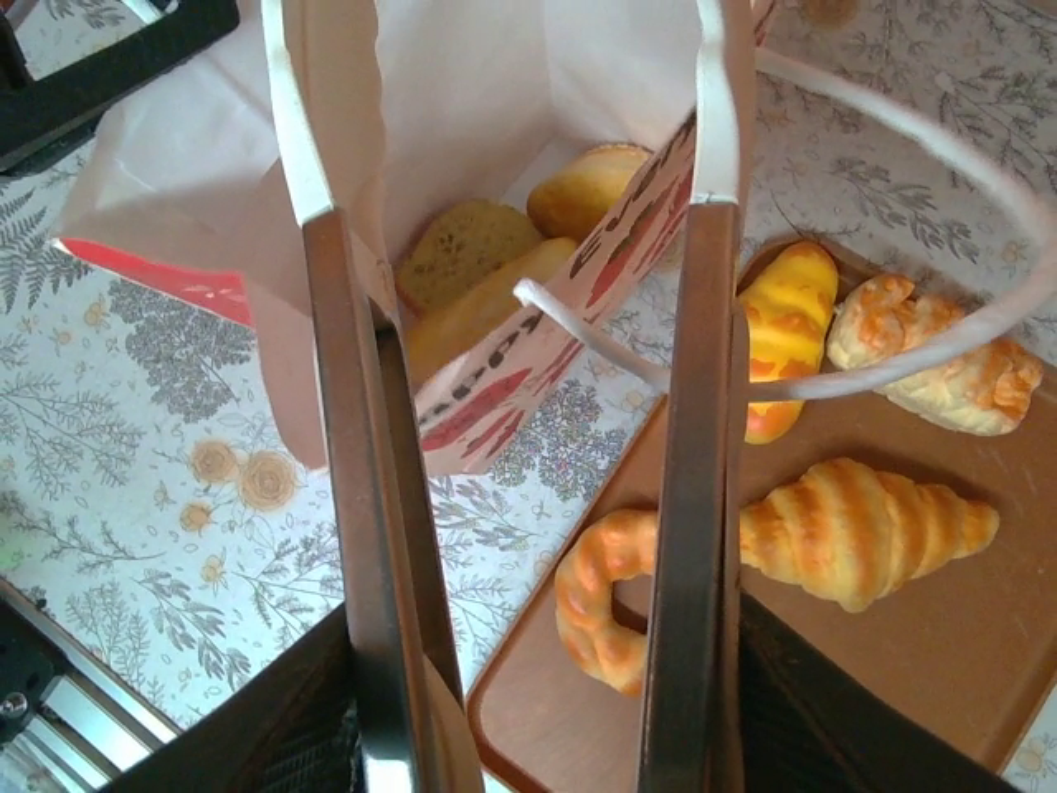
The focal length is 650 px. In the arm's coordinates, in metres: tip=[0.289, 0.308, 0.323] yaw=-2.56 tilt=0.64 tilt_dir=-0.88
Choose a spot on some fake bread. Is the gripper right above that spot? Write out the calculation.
Fake bread: at (466, 251)
Where the gripper would land: (581, 537)
Offset right in the image ≈ -0.058 m
Offset up in the image ≈ 0.156 m
Image right, in the arm's axes = (cos(yaw), sin(yaw)) = (cos(-2.56), sin(-2.56)) = (-0.836, -0.549)
Image up, in the arm's axes = (-sin(yaw), cos(yaw)) = (0.549, -0.836)
Move = offset right × image right + offset up × image up = -0.058 × (-0.836, -0.549) + 0.156 × (0.549, -0.836) = (0.134, -0.099) m
Goal = tip + move = (0.289, 0.308) + (0.134, -0.099) = (0.423, 0.209) m
Length of the move = √(0.134² + (-0.099)²) = 0.167 m
Lined up (within 0.02 m)? 0.167 ≥ 0.02, so no
